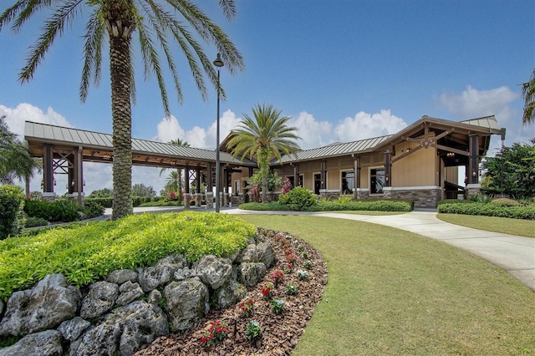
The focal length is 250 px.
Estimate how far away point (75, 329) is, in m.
2.799
